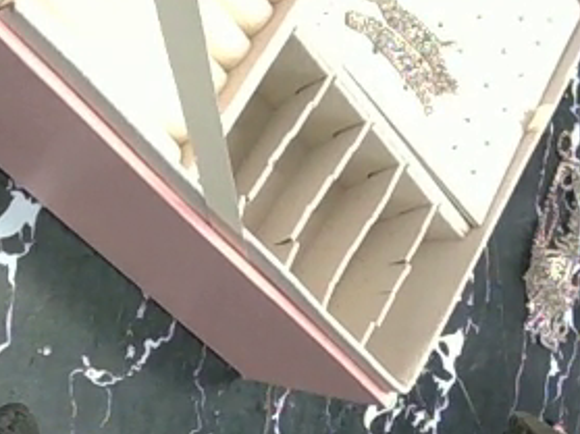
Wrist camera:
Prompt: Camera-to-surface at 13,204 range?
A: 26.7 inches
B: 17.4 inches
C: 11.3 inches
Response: C: 11.3 inches

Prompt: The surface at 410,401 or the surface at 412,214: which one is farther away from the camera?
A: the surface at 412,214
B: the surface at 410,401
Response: B: the surface at 410,401

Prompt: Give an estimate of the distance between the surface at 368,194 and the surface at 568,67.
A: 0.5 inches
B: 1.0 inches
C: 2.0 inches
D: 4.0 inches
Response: D: 4.0 inches

